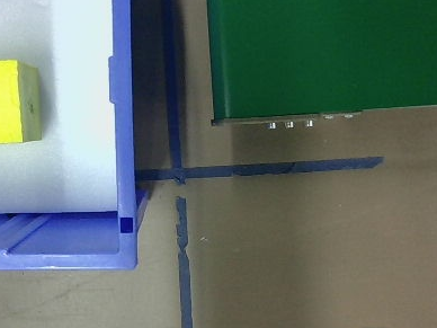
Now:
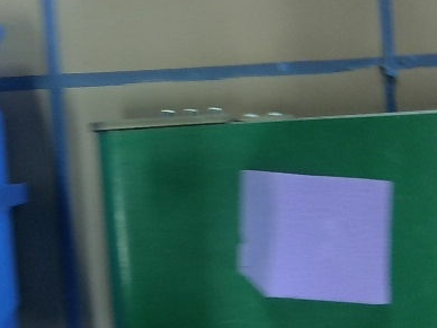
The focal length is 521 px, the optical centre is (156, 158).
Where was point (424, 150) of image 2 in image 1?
out of view
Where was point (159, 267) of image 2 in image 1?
[251, 25]
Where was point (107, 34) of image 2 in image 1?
out of view
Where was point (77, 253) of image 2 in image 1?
[177, 44]
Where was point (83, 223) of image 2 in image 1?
[183, 21]
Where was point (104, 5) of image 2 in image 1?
out of view
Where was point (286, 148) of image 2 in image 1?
out of view
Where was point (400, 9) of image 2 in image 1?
out of view
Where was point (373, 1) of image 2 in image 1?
out of view
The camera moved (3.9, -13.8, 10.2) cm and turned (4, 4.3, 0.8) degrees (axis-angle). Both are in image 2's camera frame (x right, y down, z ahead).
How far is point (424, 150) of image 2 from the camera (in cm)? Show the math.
Same point in image 1: out of view, so can't triangulate
Depth by eye ≈ 31.0 cm
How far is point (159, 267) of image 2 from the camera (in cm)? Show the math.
Same point in image 1: (251, 25)
Lens distortion: small
Without the rotation = (251, 25) rotated by (-4, -4.3, -0.8) degrees = (208, 63)
Disparity in y = 63 − 267 = -204 px
Pixels from centre = 63 − 158 = -95 px
Depth = (focal length × move down − pixels from centre × move ahead) / disparity = (521 × (-13.8) − (-95) × 10.2) / (-204) = (-7189.8 − (-969)) / (-204) = -6220.8 / (-204) = 30.5 cm
